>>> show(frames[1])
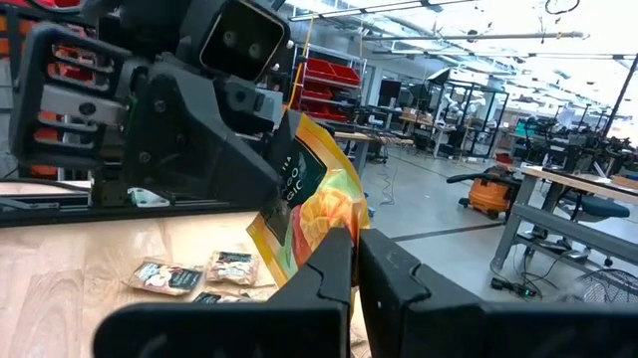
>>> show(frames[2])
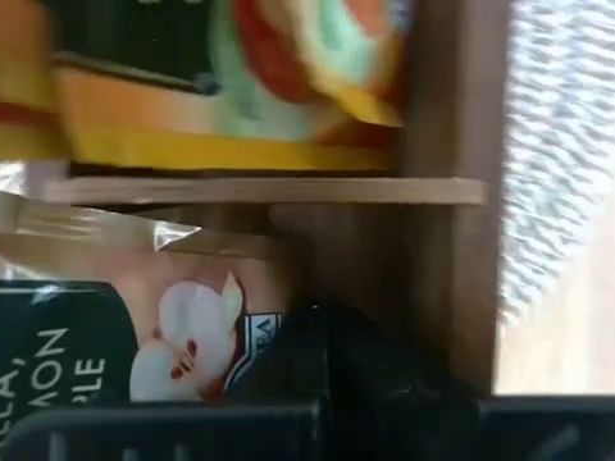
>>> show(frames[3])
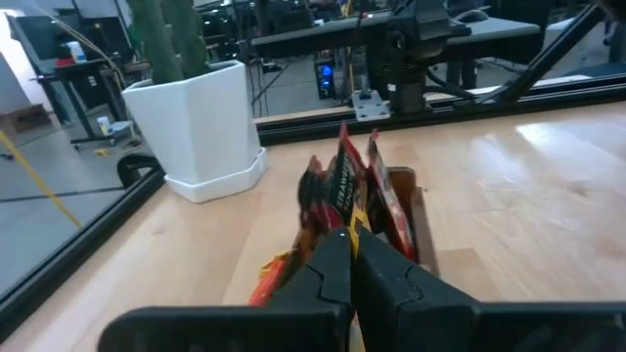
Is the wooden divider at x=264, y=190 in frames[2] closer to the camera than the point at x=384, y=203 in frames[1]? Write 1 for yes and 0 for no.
1
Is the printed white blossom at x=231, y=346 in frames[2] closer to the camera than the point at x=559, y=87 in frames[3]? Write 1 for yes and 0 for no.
1
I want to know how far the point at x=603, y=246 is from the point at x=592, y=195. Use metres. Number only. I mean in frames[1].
0.90
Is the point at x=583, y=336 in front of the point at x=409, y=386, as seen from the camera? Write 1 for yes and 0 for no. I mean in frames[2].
0
